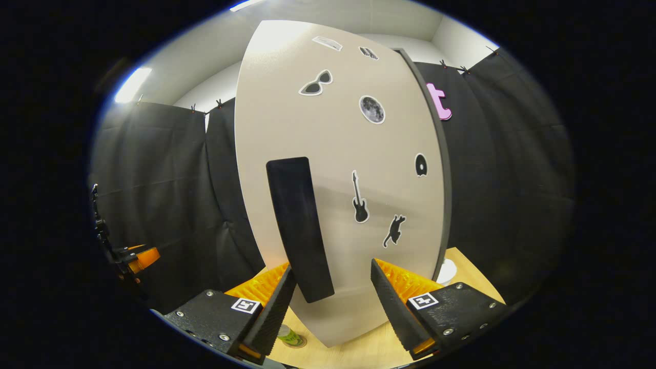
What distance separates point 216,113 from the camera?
About 757 mm
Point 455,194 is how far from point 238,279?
About 1552 mm
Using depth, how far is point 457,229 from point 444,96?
About 986 mm
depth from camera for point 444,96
About 698 mm
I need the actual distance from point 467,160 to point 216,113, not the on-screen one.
About 1595 mm
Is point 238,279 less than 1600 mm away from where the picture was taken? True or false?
True
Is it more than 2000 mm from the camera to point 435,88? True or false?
False
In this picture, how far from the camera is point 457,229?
About 788 mm
